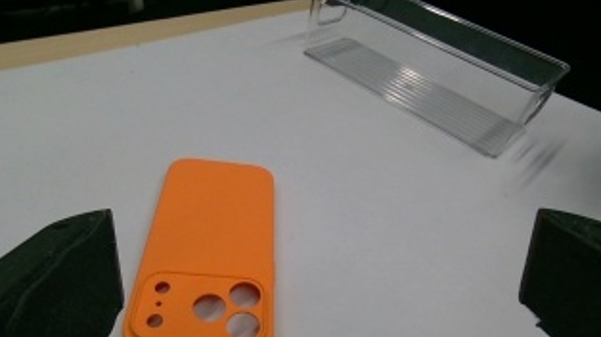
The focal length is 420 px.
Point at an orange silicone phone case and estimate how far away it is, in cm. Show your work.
Location: (200, 305)
Opposite edges: (142, 258), (272, 265)
Span in pixels = √((272 - 142)² + (265 - 258)²) = 130 px
Physical span ≈ 7.3 cm
Depth = focal length × physical span / span in pixels = 420 × 7.3 / 130 = 23.6 cm
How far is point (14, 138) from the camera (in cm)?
30.4
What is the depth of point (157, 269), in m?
0.229
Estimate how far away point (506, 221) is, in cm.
33.2
